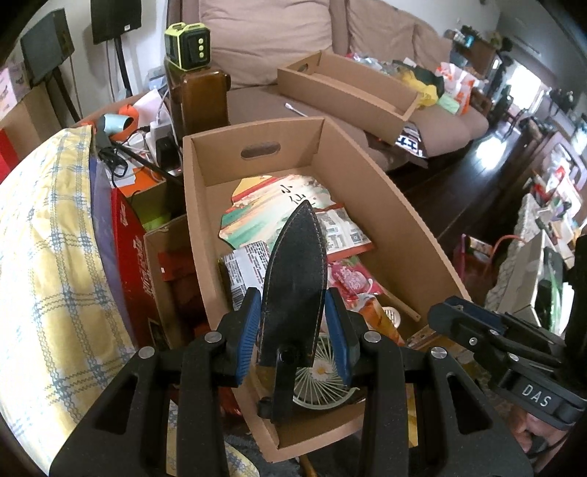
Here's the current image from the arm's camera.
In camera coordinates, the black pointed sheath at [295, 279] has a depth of 12.1 centimeters.
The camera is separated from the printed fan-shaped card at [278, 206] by 35.8 centimeters.
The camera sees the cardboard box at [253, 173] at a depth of 39.2 centimeters.
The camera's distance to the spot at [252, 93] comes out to 56.0 centimeters.
